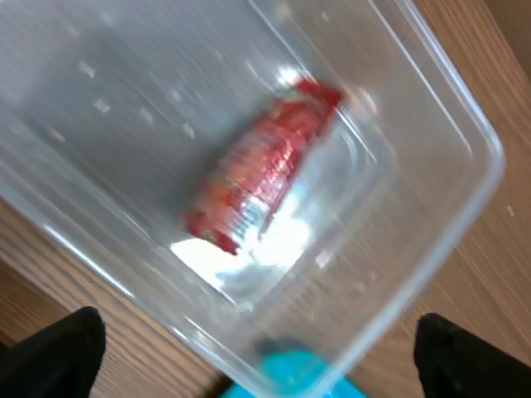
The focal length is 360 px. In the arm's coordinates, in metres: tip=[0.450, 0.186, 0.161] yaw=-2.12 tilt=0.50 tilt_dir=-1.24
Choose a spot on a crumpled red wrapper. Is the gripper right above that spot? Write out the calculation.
Crumpled red wrapper: at (260, 166)
Spot straight below the gripper: (182, 230)
Gap right in the image ~ 0.040 m
Gap up in the image ~ 0.044 m
Image right, in the arm's axes = (cos(yaw), sin(yaw)) = (cos(-2.12), sin(-2.12)) = (-0.522, -0.853)
Image up, in the arm's axes = (-sin(yaw), cos(yaw)) = (0.853, -0.522)
Move = gap right * image right + gap up * image up = 0.040 * (-0.522, -0.853) + 0.044 * (0.853, -0.522) = (0.017, -0.057) m
New position = tip + move = (0.450, 0.186) + (0.017, -0.057) = (0.467, 0.129) m
Distance to move = sqrt(0.017**2 + (-0.057)**2) = 0.059 m
Lined up (within 0.02 m)? 0.059 >= 0.02, so no
